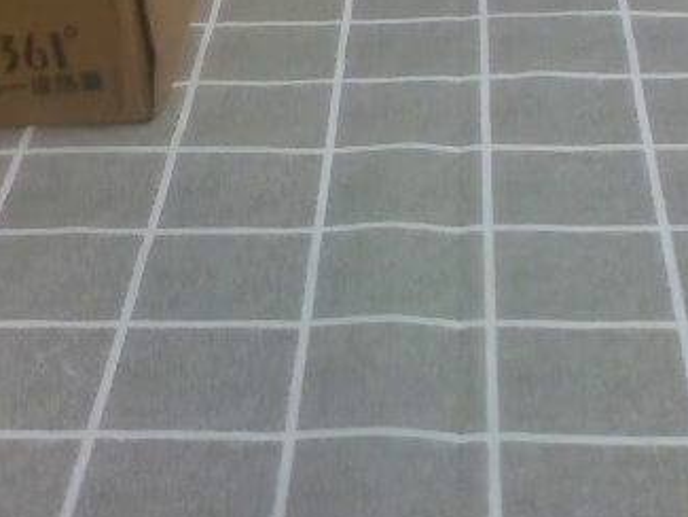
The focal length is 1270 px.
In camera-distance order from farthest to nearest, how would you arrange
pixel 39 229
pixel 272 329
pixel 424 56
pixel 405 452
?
pixel 424 56, pixel 39 229, pixel 272 329, pixel 405 452

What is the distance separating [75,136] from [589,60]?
170 millimetres

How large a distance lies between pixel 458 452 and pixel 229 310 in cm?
7.8

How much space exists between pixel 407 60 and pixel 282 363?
14.8cm

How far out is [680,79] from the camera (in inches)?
16.26

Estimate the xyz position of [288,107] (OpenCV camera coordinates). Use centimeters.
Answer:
(-1.8, -4.9, 41.3)

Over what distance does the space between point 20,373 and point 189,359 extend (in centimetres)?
4.3

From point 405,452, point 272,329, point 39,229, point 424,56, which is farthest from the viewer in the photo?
point 424,56

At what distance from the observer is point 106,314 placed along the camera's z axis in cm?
34.1

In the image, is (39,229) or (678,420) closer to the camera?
(678,420)

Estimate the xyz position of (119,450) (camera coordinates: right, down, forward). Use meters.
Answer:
(-0.053, 0.046, 0.303)

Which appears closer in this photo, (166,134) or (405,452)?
(405,452)

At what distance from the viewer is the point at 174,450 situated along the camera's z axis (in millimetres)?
302

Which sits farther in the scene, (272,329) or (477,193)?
(477,193)

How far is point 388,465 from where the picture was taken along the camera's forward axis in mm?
295

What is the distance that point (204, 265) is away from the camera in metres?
0.354

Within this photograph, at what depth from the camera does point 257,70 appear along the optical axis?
1.417 ft

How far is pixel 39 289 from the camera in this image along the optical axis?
351 millimetres

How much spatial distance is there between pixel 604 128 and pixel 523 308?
0.088m

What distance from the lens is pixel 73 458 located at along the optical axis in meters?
0.302

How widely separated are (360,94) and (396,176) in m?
0.047

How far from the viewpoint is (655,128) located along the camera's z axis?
1.289 ft

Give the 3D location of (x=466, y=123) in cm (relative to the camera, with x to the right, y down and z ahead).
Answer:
(3.9, -4.2, 40.0)
